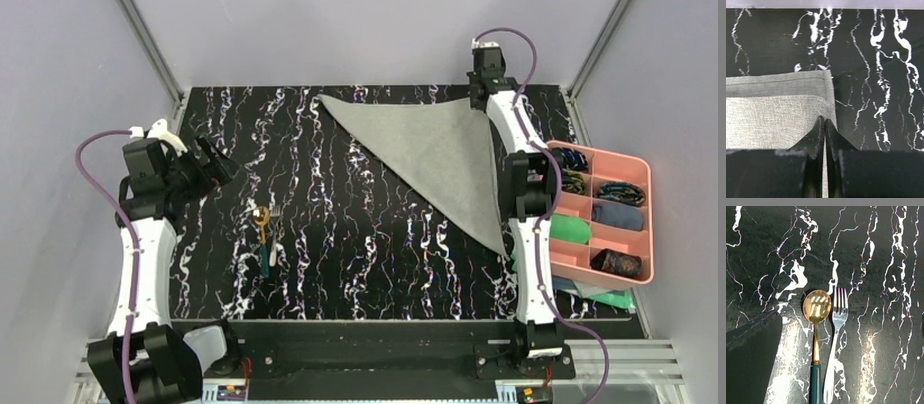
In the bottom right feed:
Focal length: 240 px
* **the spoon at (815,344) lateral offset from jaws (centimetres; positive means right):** -5.5
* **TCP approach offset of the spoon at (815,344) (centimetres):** 7.0
